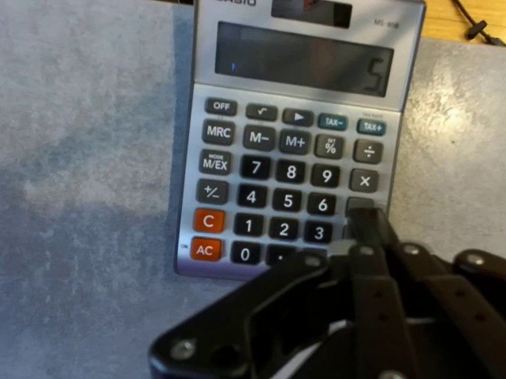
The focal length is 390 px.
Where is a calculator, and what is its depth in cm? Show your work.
Pixel: (288, 158)
Edges: (188, 129), (397, 145)
Size in the image = √((397 - 188)² + (145 - 129)²) = 210 px
Actual size ≈ 10.1 cm
Distance from the camera = focal length × actual size / size in the image = 390 × 10.1 / 210 = 18.8 cm
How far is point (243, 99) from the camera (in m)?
0.181
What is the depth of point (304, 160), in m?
0.187
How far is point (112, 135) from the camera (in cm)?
19.2
